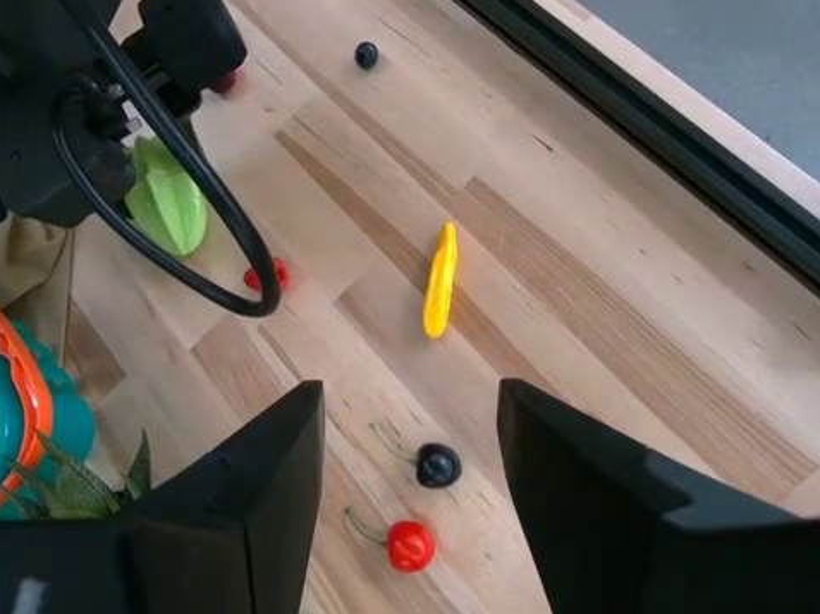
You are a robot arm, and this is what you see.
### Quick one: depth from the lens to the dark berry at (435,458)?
Estimated at 29.0 cm.

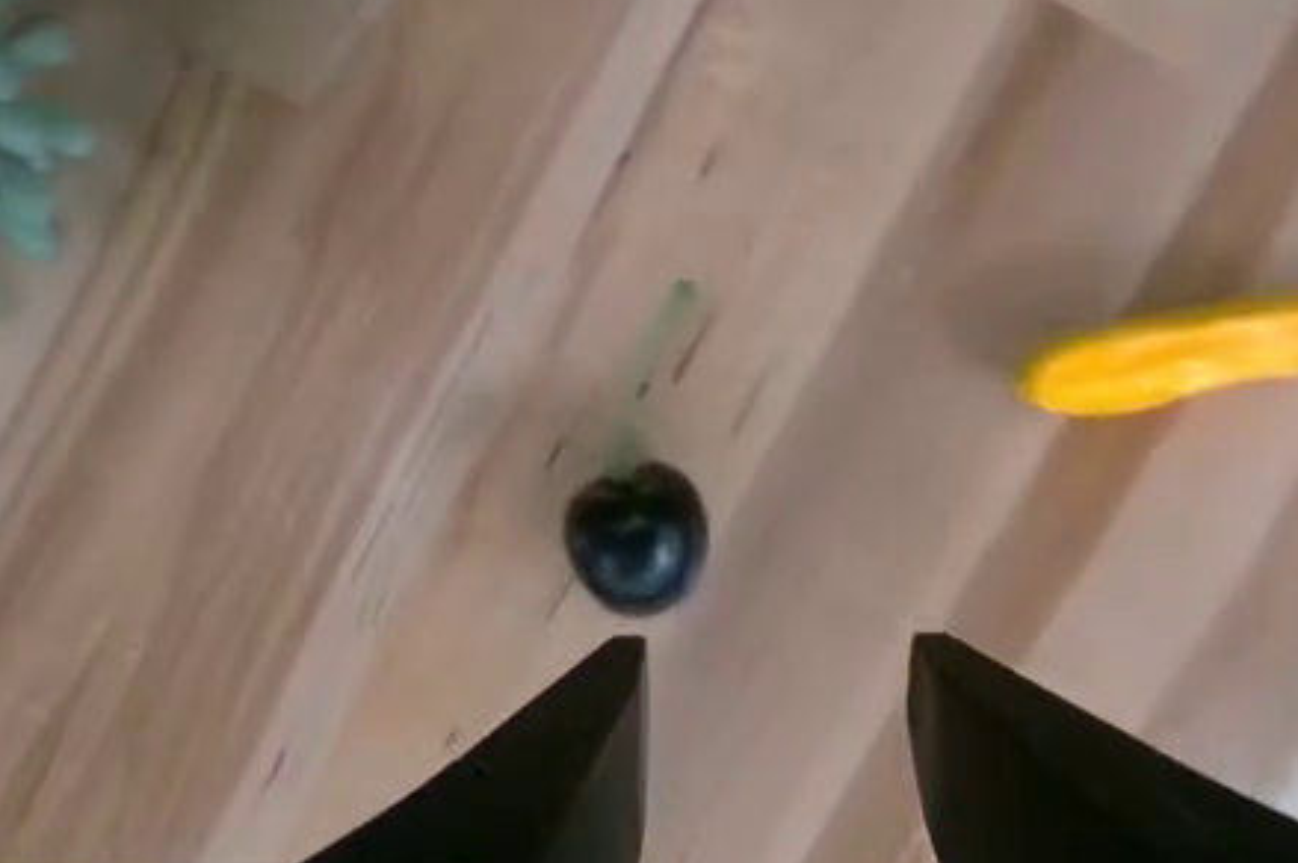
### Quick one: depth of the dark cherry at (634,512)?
Estimated at 15.2 cm.

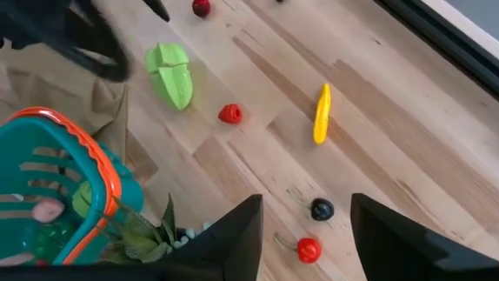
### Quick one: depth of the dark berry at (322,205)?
Estimated at 28.6 cm.

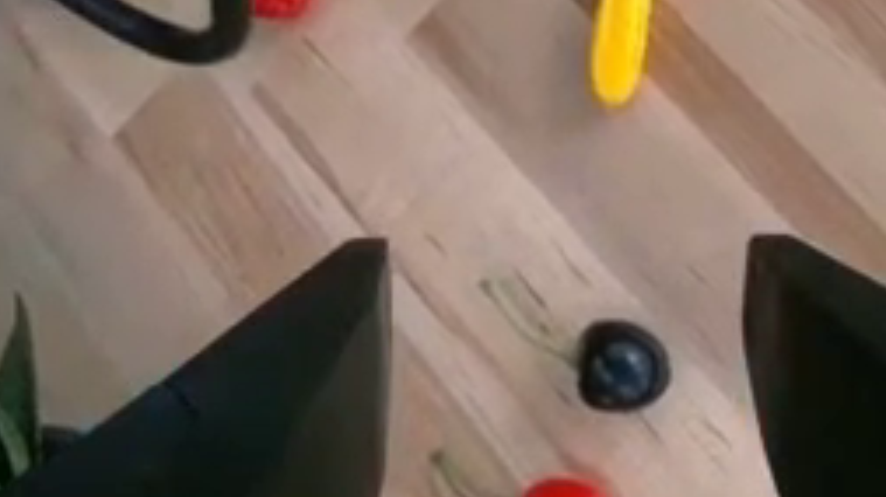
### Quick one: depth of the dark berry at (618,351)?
Estimated at 29.0 cm.

